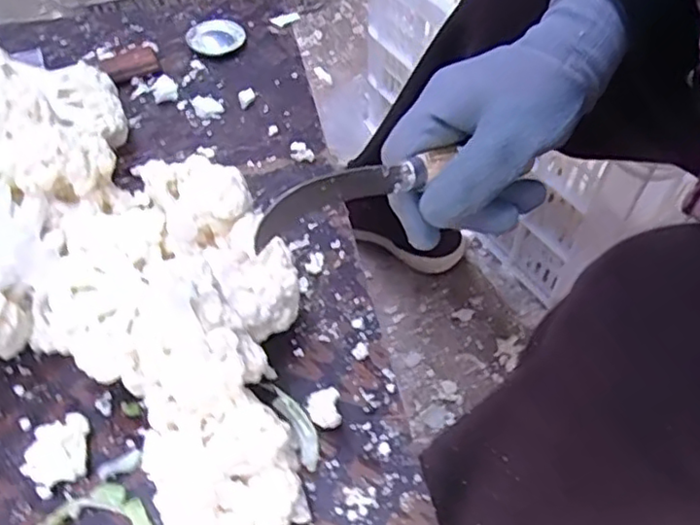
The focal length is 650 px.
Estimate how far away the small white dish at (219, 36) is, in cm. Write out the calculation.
Edges: (187, 45), (245, 30)
Real size ≈ 6.9 cm
Size in the image = √((245 - 187)² + (45 - 30)²) = 60 px
Depth = focal length · real size / size in the image = 650 · 6.9 / 60 = 74.8 cm
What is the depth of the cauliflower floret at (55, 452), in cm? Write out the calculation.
Edges: (78, 412), (47, 493)
Real size ≈ 6.2 cm
Size in the image = √((78 - 47)² + (493 - 412)²) = 87 px
Depth = focal length · real size / size in the image = 650 · 6.2 / 87 = 46.3 cm
